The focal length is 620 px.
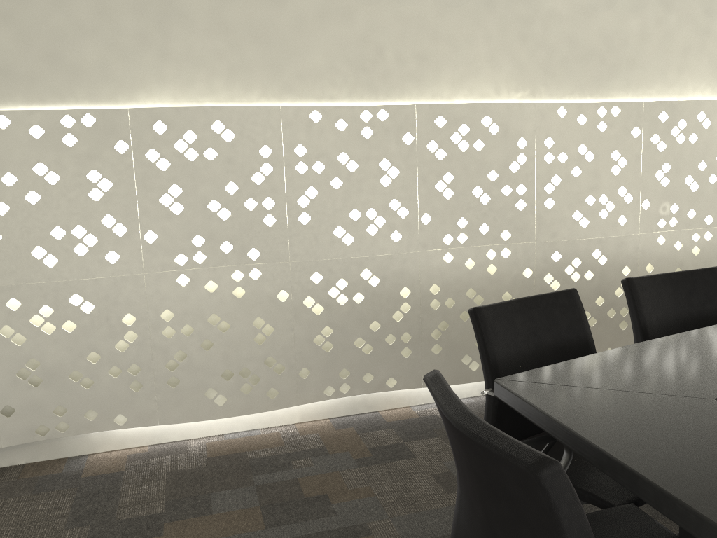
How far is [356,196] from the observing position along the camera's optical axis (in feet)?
8.88

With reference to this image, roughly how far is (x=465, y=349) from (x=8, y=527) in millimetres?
1961

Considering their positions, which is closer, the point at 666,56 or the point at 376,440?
the point at 376,440

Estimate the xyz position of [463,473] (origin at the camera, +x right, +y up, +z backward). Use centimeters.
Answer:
(20, -38, -116)

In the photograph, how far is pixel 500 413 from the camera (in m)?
1.68

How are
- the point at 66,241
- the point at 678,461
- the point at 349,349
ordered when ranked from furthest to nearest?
the point at 349,349 → the point at 66,241 → the point at 678,461

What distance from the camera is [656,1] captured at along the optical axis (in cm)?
305

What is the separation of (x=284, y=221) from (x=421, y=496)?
48.2 inches

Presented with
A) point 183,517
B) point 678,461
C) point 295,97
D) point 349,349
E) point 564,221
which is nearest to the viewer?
point 678,461

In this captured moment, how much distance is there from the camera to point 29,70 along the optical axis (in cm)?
235

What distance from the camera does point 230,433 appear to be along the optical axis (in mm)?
2764

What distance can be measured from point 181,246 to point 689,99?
2.62 m

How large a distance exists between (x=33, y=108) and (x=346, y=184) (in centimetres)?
126

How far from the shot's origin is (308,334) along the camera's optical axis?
2.74m

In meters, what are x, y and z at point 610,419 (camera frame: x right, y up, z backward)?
(0.48, -0.29, -1.18)

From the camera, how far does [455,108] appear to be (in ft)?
9.05

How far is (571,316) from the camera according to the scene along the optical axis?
186 cm

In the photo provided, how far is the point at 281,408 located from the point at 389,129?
132 cm

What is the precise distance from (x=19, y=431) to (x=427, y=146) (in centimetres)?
209

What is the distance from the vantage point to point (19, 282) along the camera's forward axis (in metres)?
2.38

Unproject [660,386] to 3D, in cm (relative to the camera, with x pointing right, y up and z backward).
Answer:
(65, -25, -134)

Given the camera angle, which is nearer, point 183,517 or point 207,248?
point 183,517

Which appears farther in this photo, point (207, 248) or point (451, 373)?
point (451, 373)
